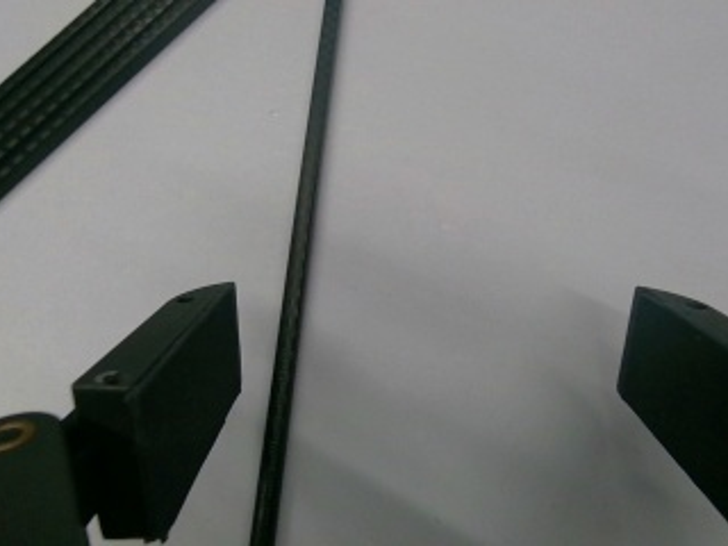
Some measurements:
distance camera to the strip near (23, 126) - 14.6 centimeters.
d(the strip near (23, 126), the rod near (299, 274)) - 9.4 centimeters.
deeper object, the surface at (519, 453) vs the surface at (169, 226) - The surface at (169, 226).
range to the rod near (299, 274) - 12.9 centimeters.
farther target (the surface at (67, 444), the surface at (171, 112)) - The surface at (171, 112).
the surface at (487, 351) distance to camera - 12.2 centimeters.
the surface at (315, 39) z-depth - 16.0 centimeters.
